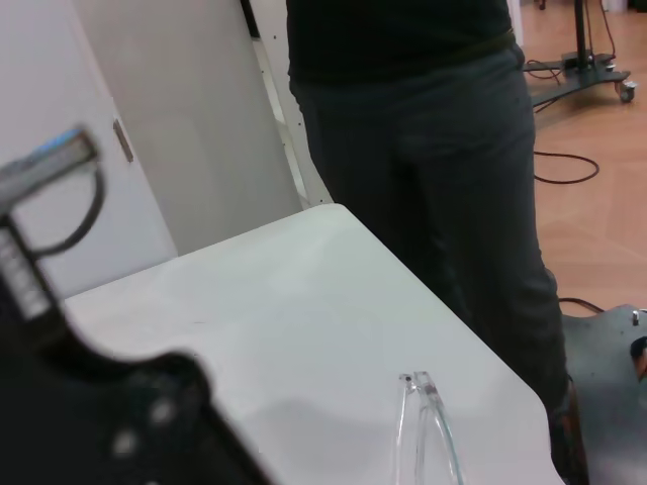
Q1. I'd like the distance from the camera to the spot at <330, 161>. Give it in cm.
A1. 96.3 cm.

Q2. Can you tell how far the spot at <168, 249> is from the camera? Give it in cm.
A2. 67.3 cm.

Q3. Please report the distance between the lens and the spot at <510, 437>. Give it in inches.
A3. 13.5 in.

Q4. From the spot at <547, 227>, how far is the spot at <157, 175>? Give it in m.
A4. 1.183 m.

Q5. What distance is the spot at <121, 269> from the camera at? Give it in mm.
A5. 660 mm.

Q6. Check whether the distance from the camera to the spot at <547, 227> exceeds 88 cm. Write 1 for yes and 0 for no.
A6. 1

